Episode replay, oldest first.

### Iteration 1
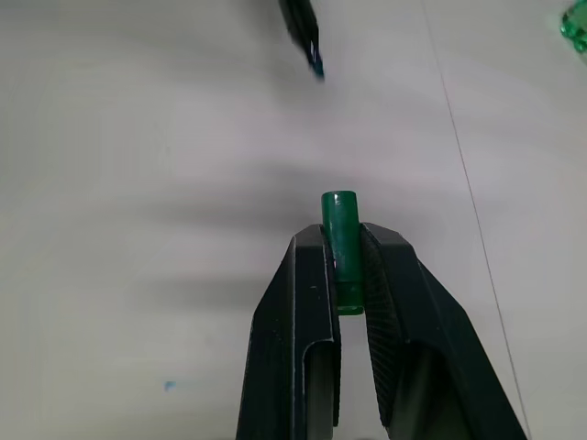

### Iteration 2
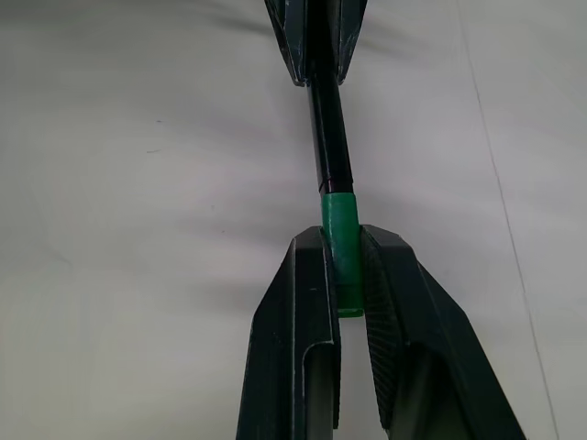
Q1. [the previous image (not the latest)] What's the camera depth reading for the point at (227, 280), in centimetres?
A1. 16.7

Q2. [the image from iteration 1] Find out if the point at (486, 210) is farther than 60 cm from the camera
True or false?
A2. false

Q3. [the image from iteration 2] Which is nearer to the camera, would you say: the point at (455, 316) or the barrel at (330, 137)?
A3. point at (455, 316)

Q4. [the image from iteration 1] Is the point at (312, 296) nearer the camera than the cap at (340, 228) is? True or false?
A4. true

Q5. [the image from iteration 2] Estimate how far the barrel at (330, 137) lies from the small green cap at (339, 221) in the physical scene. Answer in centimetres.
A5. 2.7

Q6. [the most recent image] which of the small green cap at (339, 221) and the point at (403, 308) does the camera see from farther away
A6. small green cap at (339, 221)

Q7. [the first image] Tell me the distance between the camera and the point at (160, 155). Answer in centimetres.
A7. 17.6

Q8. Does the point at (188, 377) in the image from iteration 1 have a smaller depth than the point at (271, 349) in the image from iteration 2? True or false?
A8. false

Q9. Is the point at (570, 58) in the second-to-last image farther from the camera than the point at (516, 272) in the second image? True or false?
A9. true

